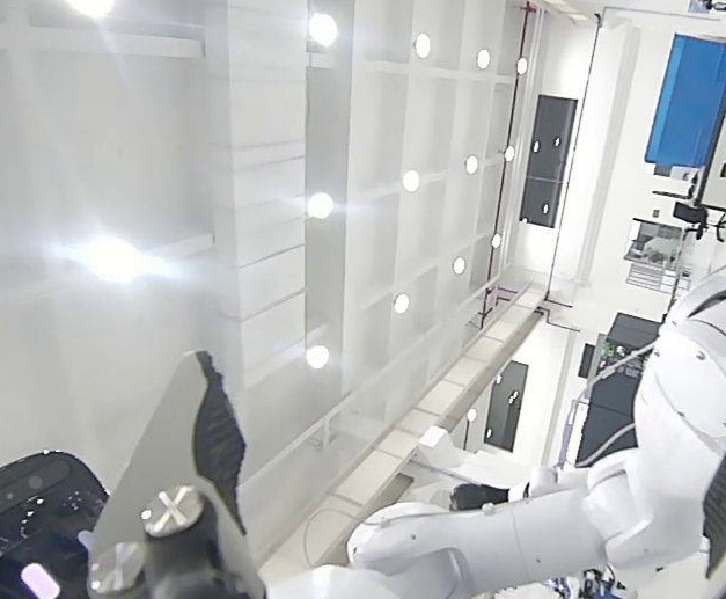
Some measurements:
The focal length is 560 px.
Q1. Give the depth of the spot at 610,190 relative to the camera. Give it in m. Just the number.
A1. 6.06

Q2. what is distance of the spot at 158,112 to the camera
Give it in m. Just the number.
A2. 3.76

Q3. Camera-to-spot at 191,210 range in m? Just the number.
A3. 4.09

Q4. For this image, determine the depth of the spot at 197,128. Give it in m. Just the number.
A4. 3.98

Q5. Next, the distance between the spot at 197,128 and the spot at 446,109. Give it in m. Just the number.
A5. 2.78

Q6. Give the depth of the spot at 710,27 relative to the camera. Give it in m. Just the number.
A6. 5.40

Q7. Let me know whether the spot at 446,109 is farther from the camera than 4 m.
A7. Yes.

